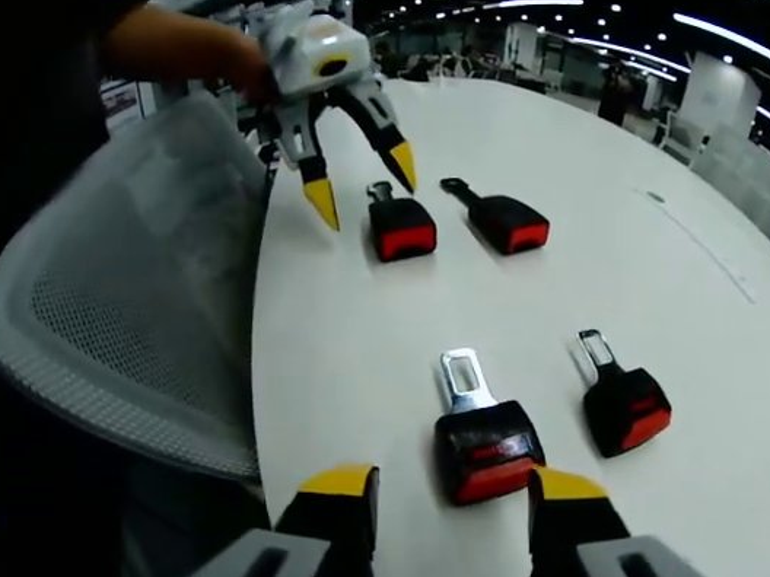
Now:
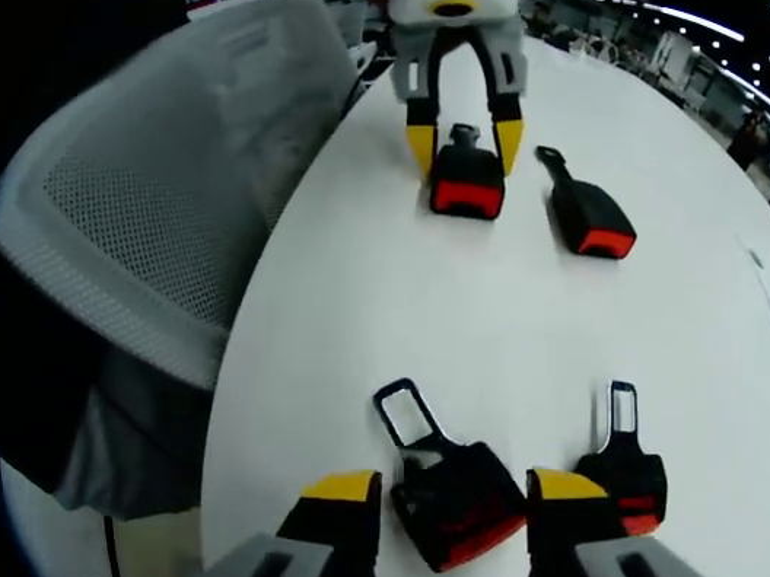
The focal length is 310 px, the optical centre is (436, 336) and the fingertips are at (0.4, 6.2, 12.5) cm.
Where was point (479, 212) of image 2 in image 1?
[419, 249]
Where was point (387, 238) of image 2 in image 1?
[353, 297]
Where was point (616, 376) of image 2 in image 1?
[579, 329]
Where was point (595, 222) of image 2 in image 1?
[513, 224]
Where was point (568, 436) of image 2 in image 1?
[563, 385]
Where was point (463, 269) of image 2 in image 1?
[423, 299]
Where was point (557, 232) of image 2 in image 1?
[486, 243]
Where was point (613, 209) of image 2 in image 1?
[522, 208]
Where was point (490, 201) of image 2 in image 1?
[426, 237]
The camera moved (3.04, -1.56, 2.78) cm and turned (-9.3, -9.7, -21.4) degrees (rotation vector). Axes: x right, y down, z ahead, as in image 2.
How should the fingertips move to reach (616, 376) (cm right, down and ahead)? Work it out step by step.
In image 1: (579, 329)
Lens distortion: too large to triangulate
Depth by eye ~ 16.7 cm
Right of the camera ~ 11.1 cm
Down from the camera ~ 2.5 cm
From the fingertips = (right, down, depth) - fingertips = (11.1, 2.5, 16.7) - (0.4, 6.2, 12.5) = (10.7, -3.7, 4.2) cm
Would closing now pinch that exact spot? no
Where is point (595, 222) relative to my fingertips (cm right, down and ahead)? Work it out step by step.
In image 1: (513, 224)
Lens distortion: too large to triangulate
Depth by eye ~ 18.3 cm
Right of the camera ~ 11.0 cm
Down from the camera ~ -7.9 cm
From the fingertips = (right, down, depth) - fingertips = (11.0, -7.9, 18.3) - (0.4, 6.2, 12.5) = (10.6, -14.1, 5.8) cm
Would closing now pinch that exact spot? no
